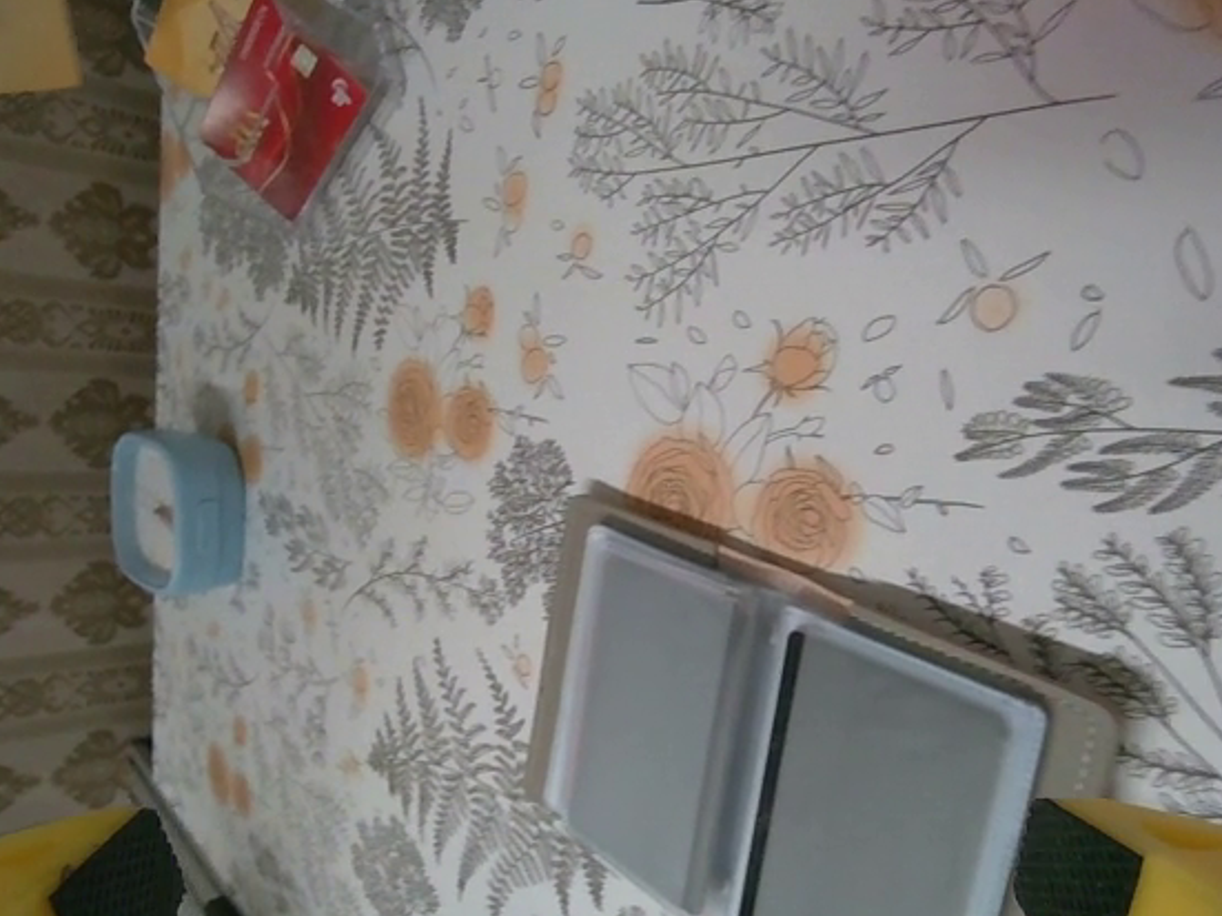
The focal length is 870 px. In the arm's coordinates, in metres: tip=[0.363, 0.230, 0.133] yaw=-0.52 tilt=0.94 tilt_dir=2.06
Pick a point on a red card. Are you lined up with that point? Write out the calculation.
Red card: pixel (284, 105)
Spot straight below the gripper: (1027, 695)
Offset right in the image ~ -0.281 m
Offset up in the image ~ 0.210 m
Image right, in the arm's axes = (cos(yaw), sin(yaw)) = (cos(-0.52), sin(-0.52)) = (0.868, -0.497)
Image up, in the arm's axes = (-sin(yaw), cos(yaw)) = (0.497, 0.868)
Move = offset right * image right + offset up * image up = -0.281 * (0.868, -0.497) + 0.210 * (0.497, 0.868) = (-0.140, 0.322) m
Target = tip + move = (0.363, 0.230) + (-0.140, 0.322) = (0.223, 0.552) m
Length of the move = sqrt((-0.140)**2 + 0.322**2) = 0.351 m
Lined up (within 0.02 m)? 0.351 >= 0.02, so no
